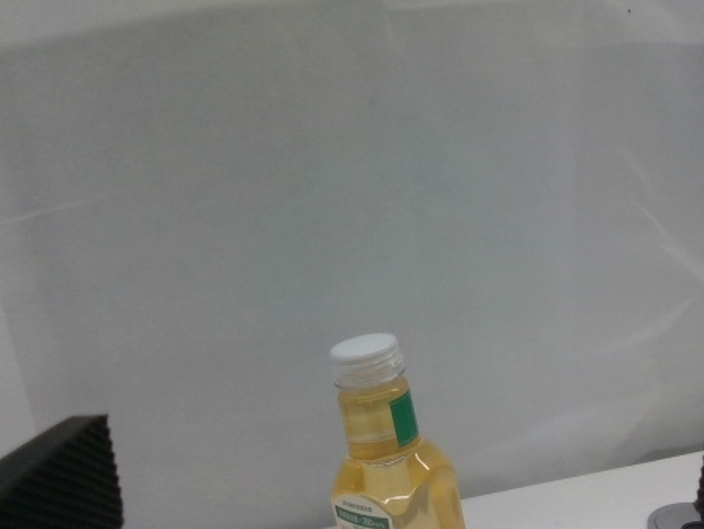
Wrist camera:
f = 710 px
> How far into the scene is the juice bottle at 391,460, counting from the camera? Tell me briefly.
Around 14.3 inches.
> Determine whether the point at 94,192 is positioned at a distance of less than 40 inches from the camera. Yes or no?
Yes.
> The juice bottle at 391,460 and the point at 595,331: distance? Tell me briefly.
12.2 inches or so.
